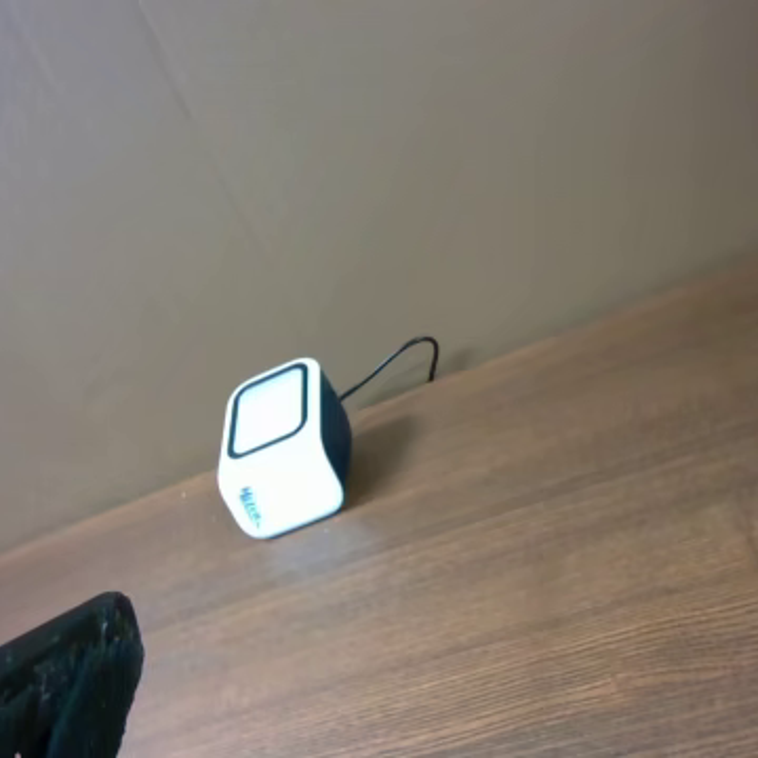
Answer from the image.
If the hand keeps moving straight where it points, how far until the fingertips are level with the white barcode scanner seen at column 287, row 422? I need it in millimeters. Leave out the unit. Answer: 388
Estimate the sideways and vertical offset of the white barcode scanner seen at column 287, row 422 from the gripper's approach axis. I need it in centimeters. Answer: 14.2 left; 17.7 down
